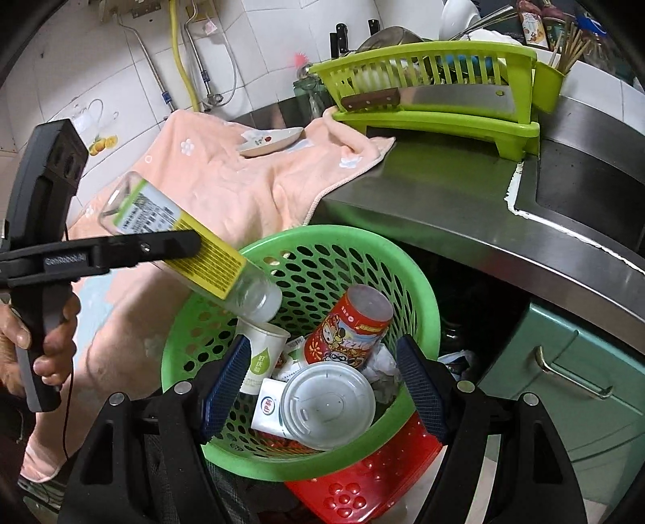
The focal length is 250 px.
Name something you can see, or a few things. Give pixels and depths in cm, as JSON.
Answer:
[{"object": "paper cup", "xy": [262, 351], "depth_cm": 26.0}]

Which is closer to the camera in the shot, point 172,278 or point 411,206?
point 411,206

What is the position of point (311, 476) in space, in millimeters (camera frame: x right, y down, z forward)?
(-6, 121, 112)

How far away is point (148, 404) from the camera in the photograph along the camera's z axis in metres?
0.064

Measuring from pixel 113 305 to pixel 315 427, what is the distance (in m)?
0.300

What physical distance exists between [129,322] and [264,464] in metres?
0.236

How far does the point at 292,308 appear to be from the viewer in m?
0.368

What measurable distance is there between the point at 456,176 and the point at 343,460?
12.08 inches

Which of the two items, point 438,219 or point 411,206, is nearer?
point 438,219

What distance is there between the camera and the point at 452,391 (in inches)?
2.76

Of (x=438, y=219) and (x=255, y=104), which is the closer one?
(x=438, y=219)

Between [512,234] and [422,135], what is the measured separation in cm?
32.6

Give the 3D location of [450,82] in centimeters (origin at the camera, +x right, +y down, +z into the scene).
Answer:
(18.4, -27.5, 23.8)

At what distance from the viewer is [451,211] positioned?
0.683 ft

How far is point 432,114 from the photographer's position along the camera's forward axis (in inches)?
11.19

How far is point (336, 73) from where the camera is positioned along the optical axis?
1.140 feet

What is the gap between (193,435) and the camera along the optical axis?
0.054 meters

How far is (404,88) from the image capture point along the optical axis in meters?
0.280
